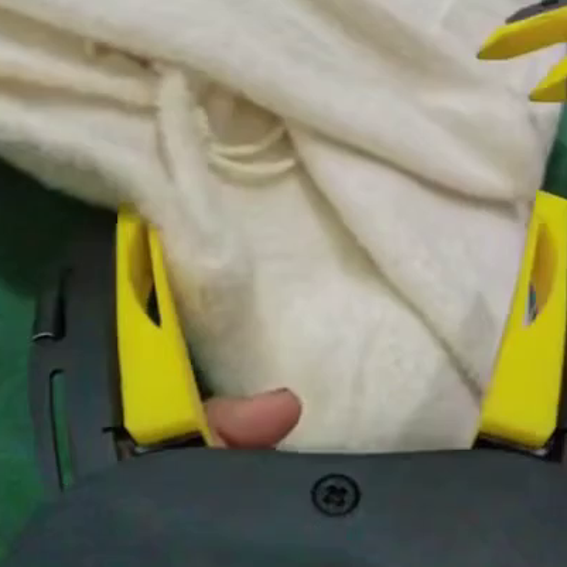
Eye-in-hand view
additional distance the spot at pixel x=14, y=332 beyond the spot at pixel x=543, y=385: 9cm
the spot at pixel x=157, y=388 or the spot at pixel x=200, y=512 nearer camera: The spot at pixel x=200, y=512
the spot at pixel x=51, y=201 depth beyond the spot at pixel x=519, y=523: 12cm
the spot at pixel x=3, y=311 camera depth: 15cm
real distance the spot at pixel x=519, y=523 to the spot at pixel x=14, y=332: 18cm
